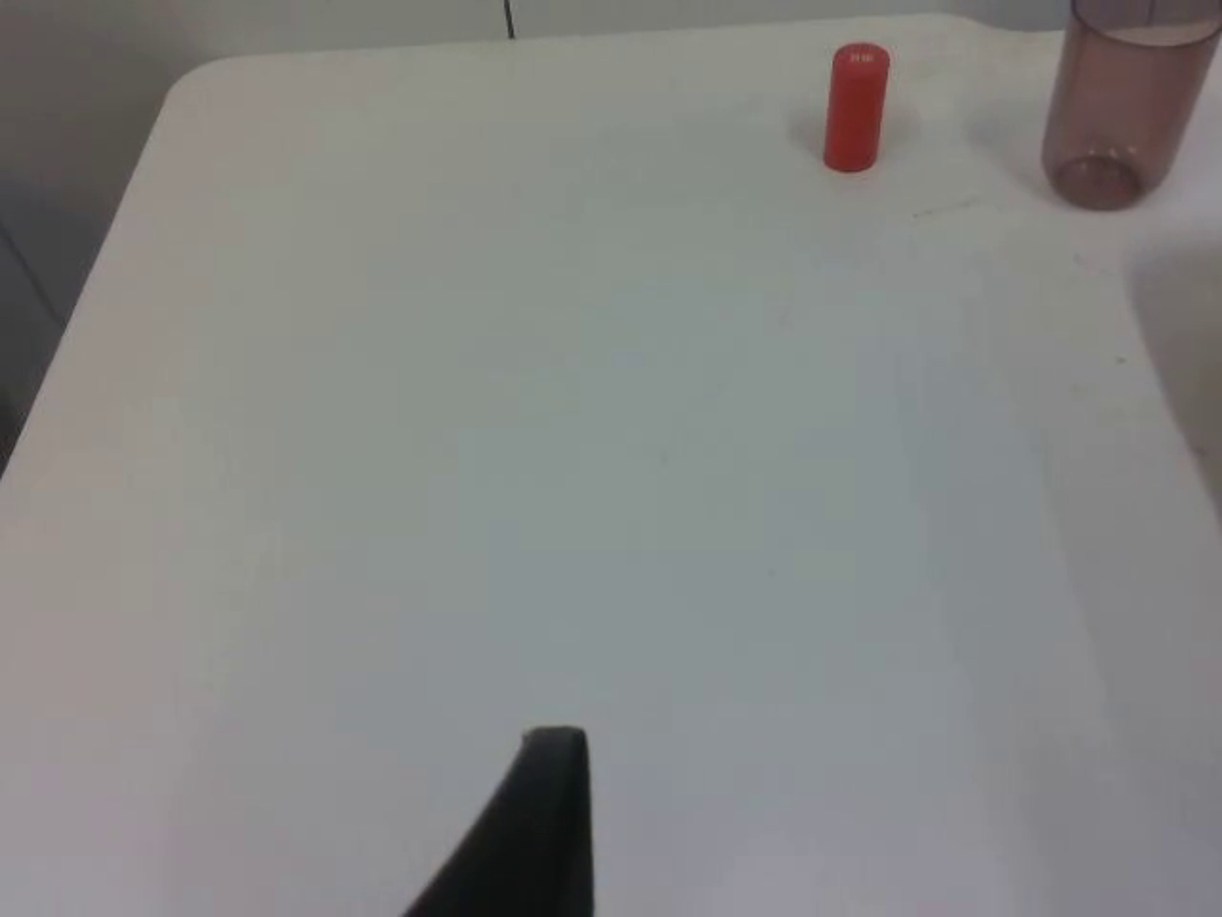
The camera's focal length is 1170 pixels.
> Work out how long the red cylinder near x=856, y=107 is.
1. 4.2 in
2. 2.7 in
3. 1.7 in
2
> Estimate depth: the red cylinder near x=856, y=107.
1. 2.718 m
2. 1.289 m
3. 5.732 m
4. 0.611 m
4
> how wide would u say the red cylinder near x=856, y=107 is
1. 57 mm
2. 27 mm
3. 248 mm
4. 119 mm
2
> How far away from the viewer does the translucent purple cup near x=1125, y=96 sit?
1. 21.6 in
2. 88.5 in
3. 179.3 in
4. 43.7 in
1
